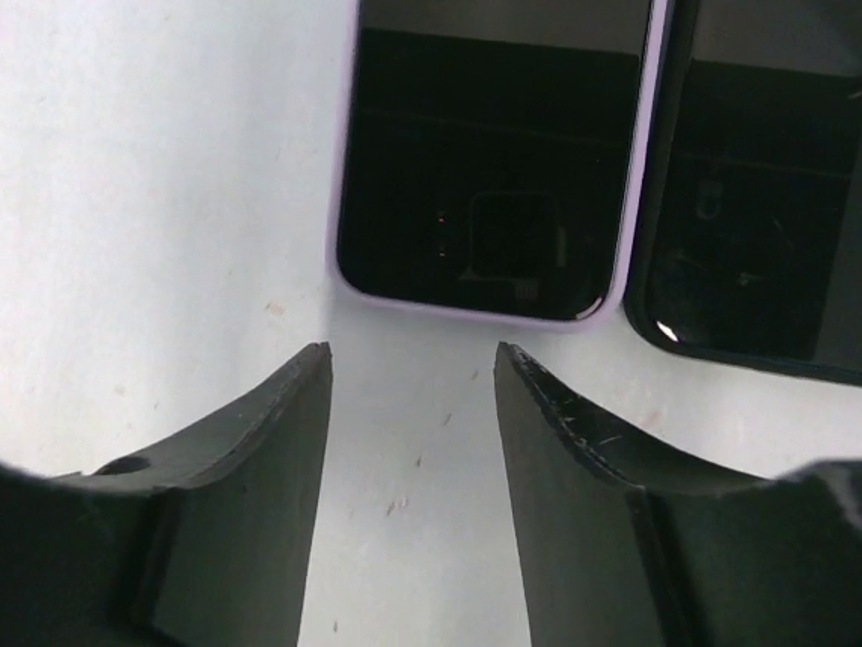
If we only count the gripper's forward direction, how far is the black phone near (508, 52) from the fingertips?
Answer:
5.4 cm
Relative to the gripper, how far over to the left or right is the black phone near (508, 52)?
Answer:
right: 2.3 cm
